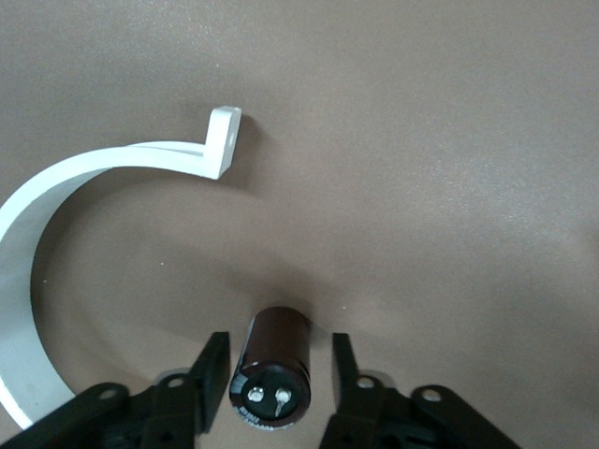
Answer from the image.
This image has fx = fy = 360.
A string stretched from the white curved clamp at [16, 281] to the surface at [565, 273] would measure 0.243 m.
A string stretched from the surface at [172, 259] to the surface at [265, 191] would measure 0.053 m.
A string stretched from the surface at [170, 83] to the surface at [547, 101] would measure 0.152 m.
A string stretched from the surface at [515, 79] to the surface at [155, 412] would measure 0.171 m.
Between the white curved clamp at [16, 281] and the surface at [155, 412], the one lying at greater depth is the white curved clamp at [16, 281].
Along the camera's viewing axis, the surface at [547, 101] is 0.144 m out.
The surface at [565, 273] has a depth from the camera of 0.160 m.
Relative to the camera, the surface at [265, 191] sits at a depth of 0.155 m.
